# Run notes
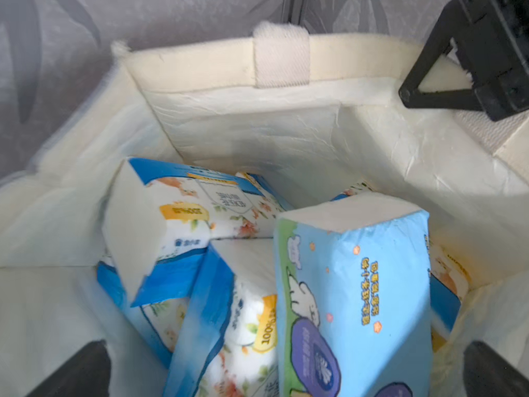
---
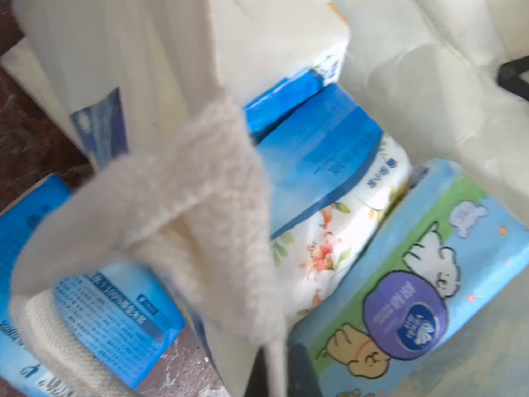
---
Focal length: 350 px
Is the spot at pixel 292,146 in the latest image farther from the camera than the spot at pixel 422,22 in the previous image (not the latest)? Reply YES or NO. NO
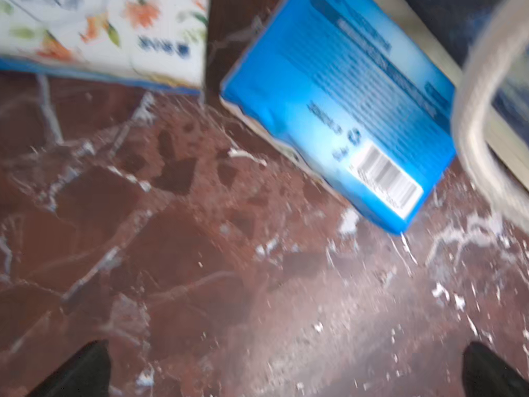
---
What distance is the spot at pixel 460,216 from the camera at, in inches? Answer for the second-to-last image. 6.7
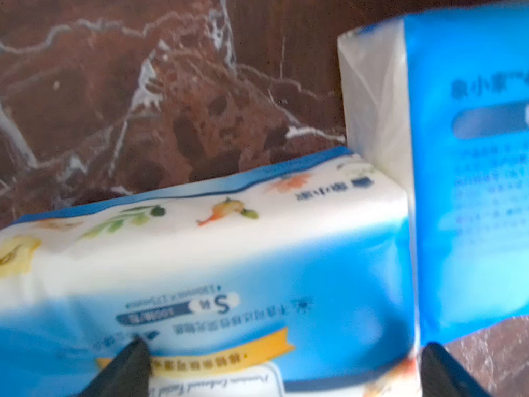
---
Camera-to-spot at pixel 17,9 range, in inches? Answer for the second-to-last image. 5.9
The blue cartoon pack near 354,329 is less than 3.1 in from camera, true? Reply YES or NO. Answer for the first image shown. NO
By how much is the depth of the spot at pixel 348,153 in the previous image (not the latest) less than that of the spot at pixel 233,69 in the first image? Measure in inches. 1.3
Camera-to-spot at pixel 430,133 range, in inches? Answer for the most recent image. 3.3
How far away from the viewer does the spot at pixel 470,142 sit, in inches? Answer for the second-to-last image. 5.2
